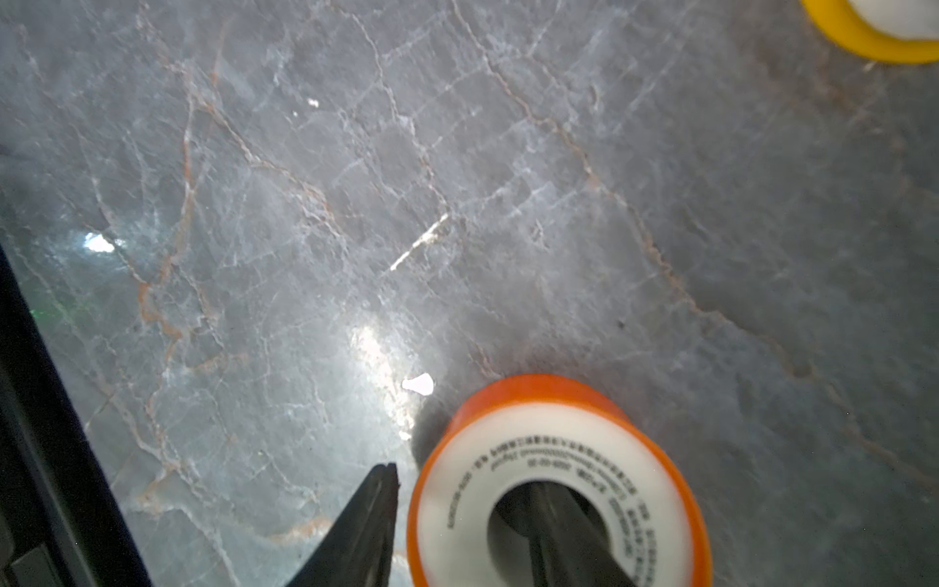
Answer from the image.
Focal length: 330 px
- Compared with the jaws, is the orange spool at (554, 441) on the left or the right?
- right
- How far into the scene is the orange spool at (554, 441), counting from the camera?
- 8.1cm
